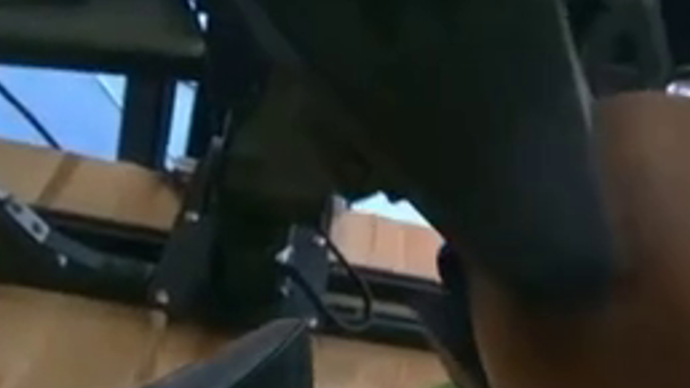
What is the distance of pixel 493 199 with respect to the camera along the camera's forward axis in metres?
0.093

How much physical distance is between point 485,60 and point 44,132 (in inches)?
31.34

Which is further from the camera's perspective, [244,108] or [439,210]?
[244,108]

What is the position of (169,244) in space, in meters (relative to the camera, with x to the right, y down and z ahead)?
(-0.130, 0.039, 0.712)

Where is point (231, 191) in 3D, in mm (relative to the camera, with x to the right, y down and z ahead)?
(-74, -2, 625)

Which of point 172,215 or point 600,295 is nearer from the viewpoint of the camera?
point 600,295

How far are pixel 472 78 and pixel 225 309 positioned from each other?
60.5 centimetres

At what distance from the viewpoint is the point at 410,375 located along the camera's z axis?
0.682 meters

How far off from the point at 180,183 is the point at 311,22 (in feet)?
2.394

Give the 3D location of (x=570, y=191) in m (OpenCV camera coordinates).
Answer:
(0.024, 0.000, 0.090)

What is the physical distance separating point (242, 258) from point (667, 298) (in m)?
0.590

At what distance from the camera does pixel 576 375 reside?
0.317 feet

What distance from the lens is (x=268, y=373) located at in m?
0.093

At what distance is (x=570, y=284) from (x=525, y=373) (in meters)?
0.016

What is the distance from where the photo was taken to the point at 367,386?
0.662 meters

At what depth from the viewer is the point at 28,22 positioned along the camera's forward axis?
0.891m

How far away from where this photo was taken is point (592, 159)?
9.2 cm

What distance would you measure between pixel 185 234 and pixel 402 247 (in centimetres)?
20.2

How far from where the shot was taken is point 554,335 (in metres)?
0.097

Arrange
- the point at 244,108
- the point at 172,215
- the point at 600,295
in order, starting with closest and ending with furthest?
the point at 600,295 < the point at 244,108 < the point at 172,215

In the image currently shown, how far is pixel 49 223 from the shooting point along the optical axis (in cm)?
72.2

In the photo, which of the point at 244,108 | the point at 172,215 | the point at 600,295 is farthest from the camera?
the point at 172,215

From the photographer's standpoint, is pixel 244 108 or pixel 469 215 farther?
pixel 244 108
